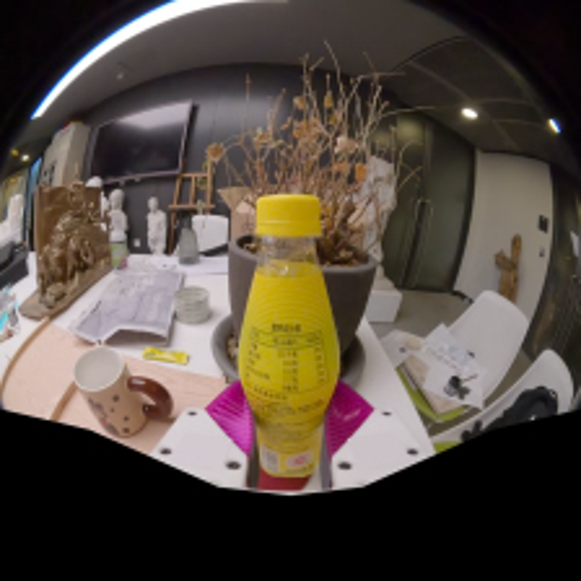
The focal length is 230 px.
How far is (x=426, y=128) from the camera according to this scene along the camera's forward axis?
209.3cm

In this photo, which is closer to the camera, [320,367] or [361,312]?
[320,367]

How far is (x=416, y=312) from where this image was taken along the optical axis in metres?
2.42

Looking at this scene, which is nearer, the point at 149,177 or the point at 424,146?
the point at 149,177

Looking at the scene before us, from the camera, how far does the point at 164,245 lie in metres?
2.14

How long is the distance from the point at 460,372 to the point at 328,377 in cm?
102.6

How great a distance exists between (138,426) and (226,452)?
250 mm

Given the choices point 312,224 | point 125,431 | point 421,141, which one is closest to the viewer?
point 312,224

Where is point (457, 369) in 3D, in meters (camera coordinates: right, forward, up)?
(0.750, 0.761, -0.359)

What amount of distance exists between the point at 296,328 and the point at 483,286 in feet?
12.73

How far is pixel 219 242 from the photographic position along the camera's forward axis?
167.9cm

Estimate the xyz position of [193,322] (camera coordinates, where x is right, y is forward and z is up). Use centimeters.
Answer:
(-21.3, 46.0, -7.2)

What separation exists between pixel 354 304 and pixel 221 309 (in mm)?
356

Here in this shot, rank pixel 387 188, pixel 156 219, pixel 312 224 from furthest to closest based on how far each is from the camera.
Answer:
pixel 156 219 → pixel 387 188 → pixel 312 224

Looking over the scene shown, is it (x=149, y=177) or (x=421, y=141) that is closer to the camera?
(x=149, y=177)

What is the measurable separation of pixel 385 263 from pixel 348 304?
9.561 ft

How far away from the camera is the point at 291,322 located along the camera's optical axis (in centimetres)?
9.2

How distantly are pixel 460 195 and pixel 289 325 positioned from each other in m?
3.91

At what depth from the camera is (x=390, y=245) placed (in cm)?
280.8

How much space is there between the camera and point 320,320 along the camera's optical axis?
9.7cm

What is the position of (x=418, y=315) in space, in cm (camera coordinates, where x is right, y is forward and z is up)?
(150.8, 236.4, -29.8)

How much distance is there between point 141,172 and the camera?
6.031 ft

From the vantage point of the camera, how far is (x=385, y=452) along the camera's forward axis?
2.50 inches
